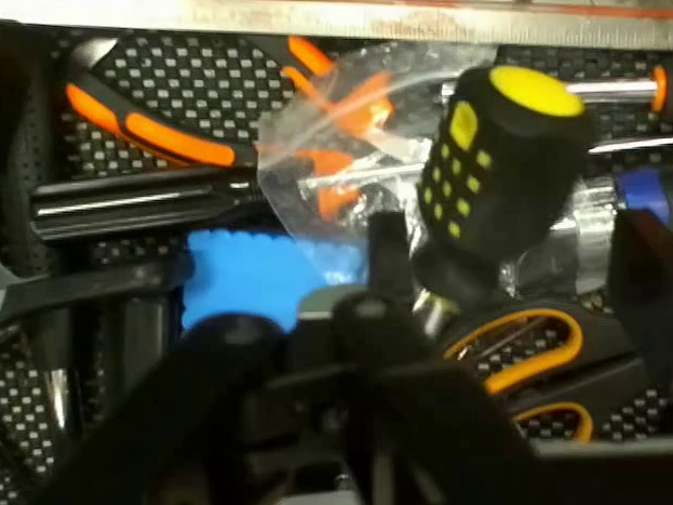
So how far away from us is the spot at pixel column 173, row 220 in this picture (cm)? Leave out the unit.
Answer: 32
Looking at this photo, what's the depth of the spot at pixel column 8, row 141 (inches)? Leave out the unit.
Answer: 13
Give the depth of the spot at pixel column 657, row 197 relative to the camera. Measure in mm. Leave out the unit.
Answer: 286
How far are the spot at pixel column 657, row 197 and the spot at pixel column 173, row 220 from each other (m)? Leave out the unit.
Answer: 0.19
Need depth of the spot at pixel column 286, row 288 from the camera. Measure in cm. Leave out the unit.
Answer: 32
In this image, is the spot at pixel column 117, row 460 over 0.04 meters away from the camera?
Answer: yep
